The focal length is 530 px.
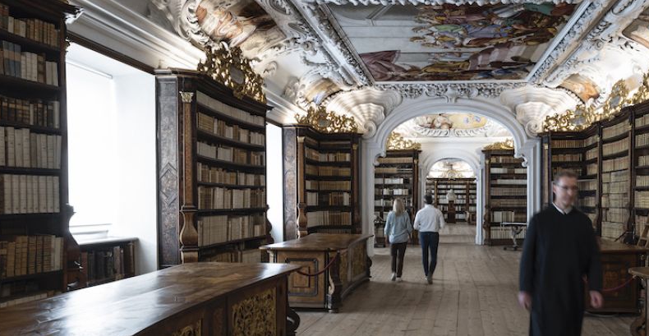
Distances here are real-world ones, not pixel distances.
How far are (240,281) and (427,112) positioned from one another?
31.9ft

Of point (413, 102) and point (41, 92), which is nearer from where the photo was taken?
point (41, 92)

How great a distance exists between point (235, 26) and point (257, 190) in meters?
2.51

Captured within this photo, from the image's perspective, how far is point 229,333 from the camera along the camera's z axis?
3791 millimetres

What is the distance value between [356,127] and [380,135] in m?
0.68

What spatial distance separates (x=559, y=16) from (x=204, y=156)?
5.12m

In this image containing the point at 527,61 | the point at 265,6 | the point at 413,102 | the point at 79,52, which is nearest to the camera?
the point at 79,52

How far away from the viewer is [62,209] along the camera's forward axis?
429cm

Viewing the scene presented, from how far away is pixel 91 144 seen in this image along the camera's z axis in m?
6.58

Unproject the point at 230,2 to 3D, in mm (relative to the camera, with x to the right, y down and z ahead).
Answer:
(-1162, -2084, 6919)

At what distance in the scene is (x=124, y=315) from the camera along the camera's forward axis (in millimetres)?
2904

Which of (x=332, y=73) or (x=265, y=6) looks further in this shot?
(x=332, y=73)

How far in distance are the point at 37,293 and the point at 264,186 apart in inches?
190

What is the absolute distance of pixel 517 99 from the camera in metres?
12.3

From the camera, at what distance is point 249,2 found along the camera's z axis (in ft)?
23.1

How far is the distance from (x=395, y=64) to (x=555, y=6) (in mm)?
3852

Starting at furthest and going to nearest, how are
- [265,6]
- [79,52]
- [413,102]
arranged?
[413,102] → [265,6] → [79,52]

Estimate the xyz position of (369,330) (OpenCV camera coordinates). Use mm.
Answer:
(497, 1775, 5750)

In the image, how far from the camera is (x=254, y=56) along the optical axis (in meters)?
8.75

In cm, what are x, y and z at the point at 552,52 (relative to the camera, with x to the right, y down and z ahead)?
(391, -198, 873)

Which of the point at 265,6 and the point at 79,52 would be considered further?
the point at 265,6

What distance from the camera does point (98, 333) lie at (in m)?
2.55

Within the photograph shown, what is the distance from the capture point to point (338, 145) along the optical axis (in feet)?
42.6
